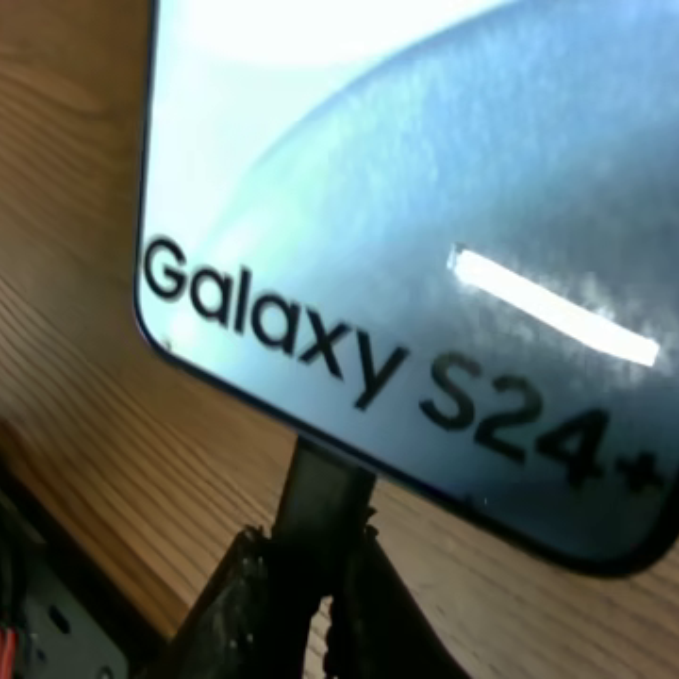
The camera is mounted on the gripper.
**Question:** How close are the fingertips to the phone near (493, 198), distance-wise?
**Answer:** Around 0.062 metres to the phone near (493, 198).

